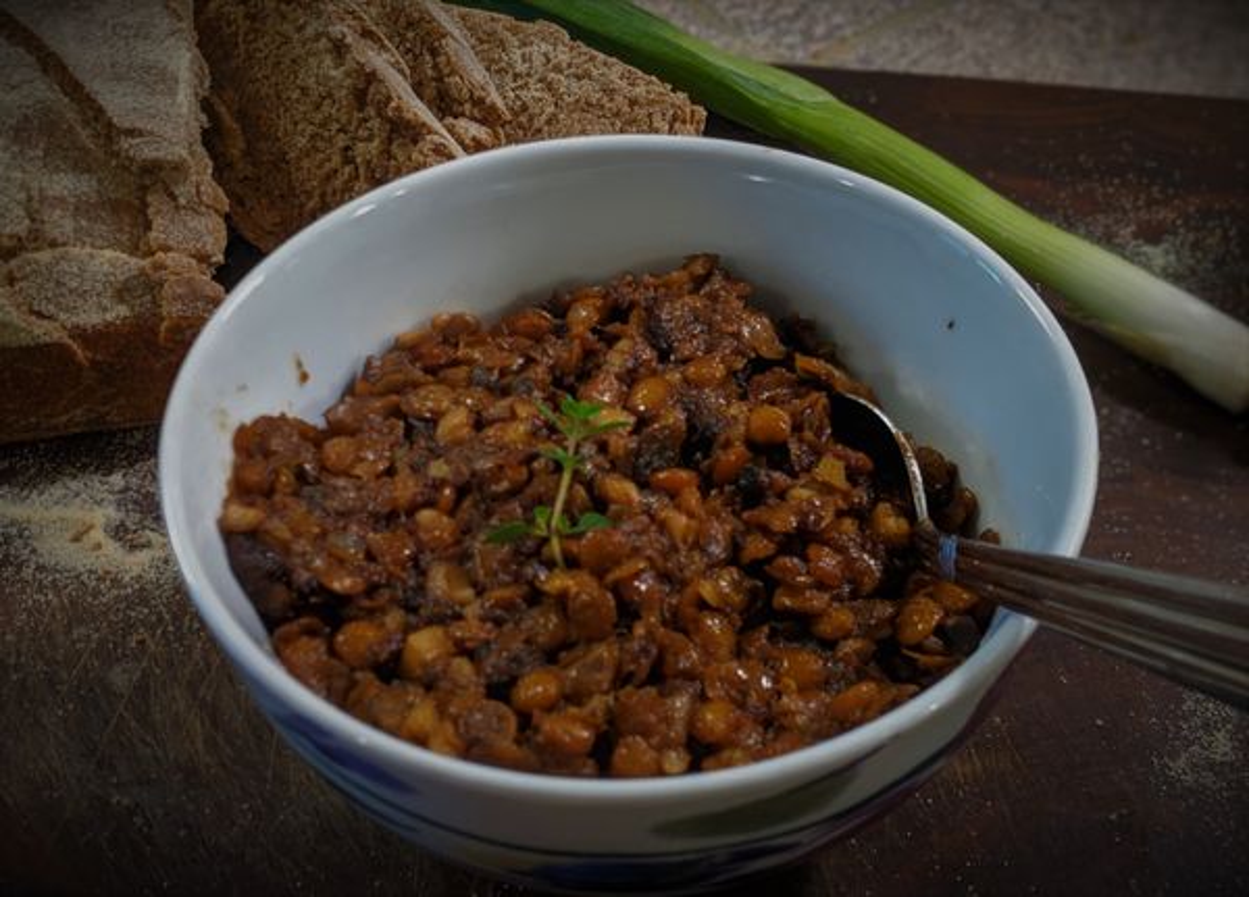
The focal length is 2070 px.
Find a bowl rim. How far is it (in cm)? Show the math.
Pixel: (608, 785)
Edge pixels: (167, 510), (1091, 477)
Apparent size = sqrt((1091 - 167)**2 + (510 - 477)**2) = 925 px
Real size ~ 13.4 cm
Distance = focal length * real size / apparent size = 2070 * 13.4 / 925 = 30.0 cm
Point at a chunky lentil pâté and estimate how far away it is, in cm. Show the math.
Pixel: (631, 600)
Edge pixels: (225, 519), (987, 606)
Apparent size = sqrt((987 - 225)**2 + (606 - 519)**2) = 767 px
Real size ~ 12.5 cm
Distance = focal length * real size / apparent size = 2070 * 12.5 / 767 = 33.7 cm
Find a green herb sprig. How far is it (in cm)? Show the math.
Pixel: (569, 463)
Edge pixels: (540, 537), (590, 402)
Apparent size = sqrt((590 - 540)**2 + (537 - 402)**2) = 144 px
Real size ~ 2.4 cm
Distance = focal length * real size / apparent size = 2070 * 2.4 / 144 = 34.5 cm
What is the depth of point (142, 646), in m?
0.40
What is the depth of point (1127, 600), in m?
0.30
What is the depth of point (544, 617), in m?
0.33
